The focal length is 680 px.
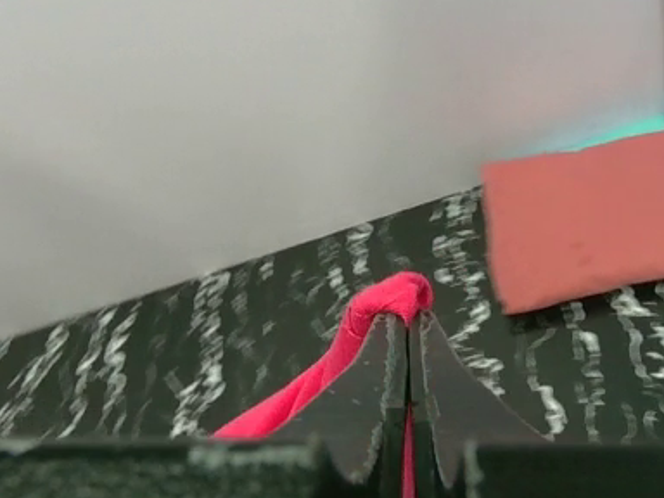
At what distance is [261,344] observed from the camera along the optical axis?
830 millimetres

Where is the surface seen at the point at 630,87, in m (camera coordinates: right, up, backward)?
(0.361, 0.196, -0.780)

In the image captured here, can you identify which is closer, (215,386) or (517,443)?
(517,443)

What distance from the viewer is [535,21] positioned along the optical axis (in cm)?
72.0

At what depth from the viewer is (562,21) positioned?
72.0cm

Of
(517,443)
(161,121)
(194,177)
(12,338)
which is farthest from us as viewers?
(12,338)

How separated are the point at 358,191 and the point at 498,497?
2.794 ft

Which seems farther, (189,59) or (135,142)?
(135,142)

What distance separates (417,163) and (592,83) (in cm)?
23.3

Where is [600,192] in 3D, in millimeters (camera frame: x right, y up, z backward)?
(299, 62, -723)

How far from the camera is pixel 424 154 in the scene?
842 mm

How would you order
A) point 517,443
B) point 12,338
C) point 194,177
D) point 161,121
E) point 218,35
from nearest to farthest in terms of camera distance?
1. point 517,443
2. point 218,35
3. point 161,121
4. point 194,177
5. point 12,338

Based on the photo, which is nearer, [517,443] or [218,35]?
[517,443]

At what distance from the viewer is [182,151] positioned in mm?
824

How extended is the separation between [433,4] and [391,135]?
6.72 inches

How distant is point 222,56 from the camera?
740 mm

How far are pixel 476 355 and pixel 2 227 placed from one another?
0.606 metres

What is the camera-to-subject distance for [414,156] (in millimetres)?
844

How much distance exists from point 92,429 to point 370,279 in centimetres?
37.6

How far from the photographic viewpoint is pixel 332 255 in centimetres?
89.1

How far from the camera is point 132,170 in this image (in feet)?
2.753

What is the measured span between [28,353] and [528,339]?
2.277ft

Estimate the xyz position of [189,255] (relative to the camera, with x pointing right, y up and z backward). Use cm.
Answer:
(-18.9, -0.8, -94.4)
